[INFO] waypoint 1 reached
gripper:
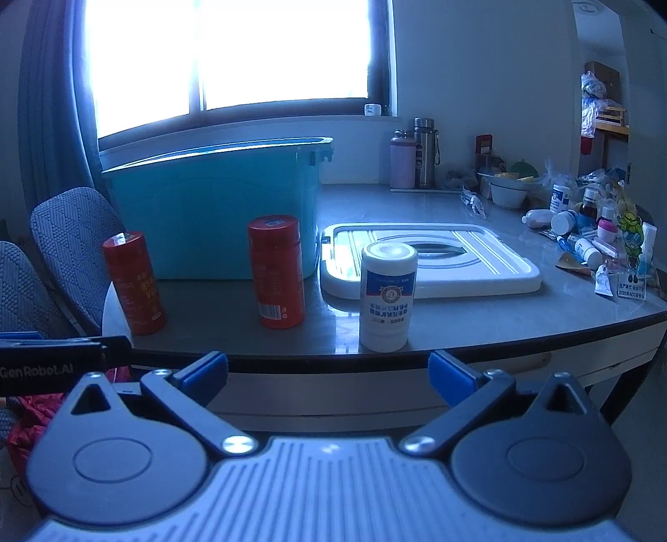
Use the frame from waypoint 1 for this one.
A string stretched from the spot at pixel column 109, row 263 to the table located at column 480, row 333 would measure 39.5 centimeters.
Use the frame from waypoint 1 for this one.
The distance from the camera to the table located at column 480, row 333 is 29.8 centimeters.
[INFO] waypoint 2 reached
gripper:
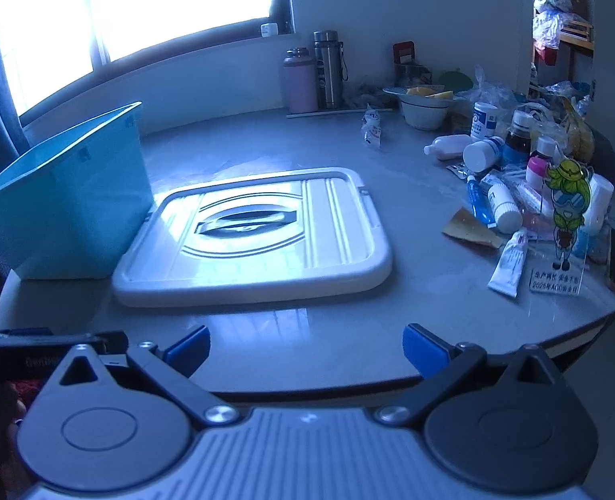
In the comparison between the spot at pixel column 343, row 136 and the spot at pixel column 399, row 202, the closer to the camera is the spot at pixel column 399, row 202.
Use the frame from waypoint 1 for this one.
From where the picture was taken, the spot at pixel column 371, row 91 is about 101.6 centimeters away.
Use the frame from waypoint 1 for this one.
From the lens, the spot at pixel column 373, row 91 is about 101.5 centimeters away.
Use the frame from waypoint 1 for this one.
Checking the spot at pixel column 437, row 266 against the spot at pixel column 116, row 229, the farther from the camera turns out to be the spot at pixel column 116, row 229.
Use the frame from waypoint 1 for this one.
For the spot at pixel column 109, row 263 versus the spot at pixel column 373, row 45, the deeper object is the spot at pixel column 373, row 45.
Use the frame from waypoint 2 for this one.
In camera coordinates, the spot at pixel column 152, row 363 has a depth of 7.3 centimeters.
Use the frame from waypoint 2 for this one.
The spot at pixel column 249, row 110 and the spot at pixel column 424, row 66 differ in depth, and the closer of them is the spot at pixel column 424, row 66.
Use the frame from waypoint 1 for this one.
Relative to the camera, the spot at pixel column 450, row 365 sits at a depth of 10.6 centimeters.
